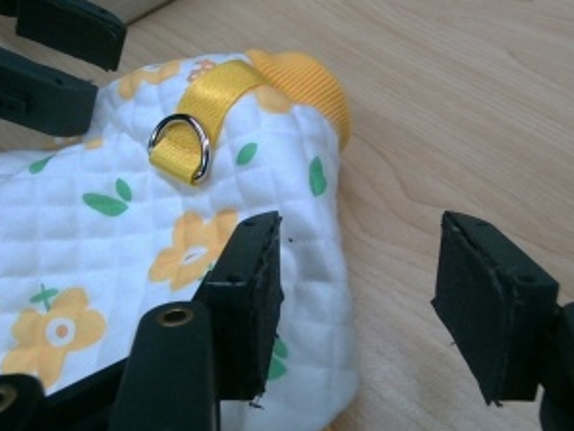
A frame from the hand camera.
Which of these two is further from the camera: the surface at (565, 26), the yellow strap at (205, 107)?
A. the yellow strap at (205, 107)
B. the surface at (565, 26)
B. the surface at (565, 26)

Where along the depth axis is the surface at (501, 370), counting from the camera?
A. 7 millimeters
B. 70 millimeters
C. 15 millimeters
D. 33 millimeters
B. 70 millimeters

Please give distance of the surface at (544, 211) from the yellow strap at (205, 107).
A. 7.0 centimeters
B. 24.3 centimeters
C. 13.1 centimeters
C. 13.1 centimeters

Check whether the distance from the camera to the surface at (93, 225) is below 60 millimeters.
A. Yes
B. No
B. No

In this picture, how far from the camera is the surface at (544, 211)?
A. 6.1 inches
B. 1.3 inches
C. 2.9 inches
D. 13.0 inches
A. 6.1 inches

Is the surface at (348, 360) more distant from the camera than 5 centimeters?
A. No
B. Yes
B. Yes

